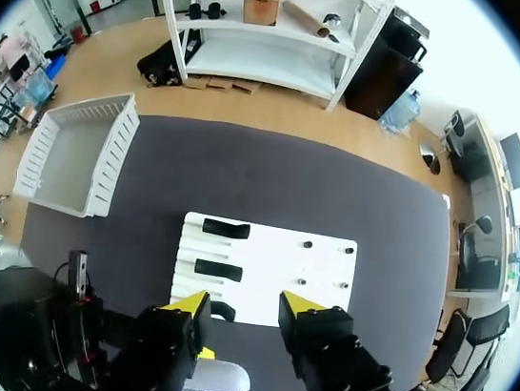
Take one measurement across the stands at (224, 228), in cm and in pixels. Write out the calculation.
Physical span ~ 6.6 cm
Edges: (203, 225), (249, 232)
Span in the image = sqrt((249 - 203)**2 + (232 - 225)**2) = 47 px
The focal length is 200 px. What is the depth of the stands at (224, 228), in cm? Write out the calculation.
Distance from the camera = focal length * physical span / span in the image = 200 * 6.6 / 47 = 28.1 cm
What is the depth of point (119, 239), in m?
0.29
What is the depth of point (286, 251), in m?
0.31
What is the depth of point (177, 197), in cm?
31.4
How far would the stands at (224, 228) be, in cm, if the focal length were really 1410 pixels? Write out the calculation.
Distance from the camera = focal length * physical span / span in the image = 1410 * 6.6 / 47 = 198.0 cm
